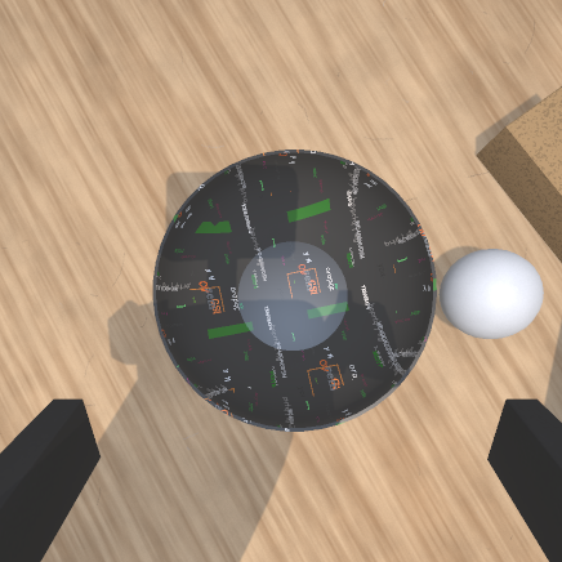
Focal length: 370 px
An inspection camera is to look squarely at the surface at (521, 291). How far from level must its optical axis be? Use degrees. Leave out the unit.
81
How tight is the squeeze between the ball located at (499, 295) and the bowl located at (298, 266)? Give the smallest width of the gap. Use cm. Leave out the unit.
1.6
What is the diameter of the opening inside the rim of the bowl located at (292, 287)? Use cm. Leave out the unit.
16.2
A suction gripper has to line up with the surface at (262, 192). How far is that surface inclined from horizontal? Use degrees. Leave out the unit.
49
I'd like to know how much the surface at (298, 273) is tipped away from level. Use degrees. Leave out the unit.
0
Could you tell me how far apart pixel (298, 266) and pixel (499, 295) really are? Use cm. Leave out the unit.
12.6
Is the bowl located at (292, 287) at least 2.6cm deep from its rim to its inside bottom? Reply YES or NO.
YES
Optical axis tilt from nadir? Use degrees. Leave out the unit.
8
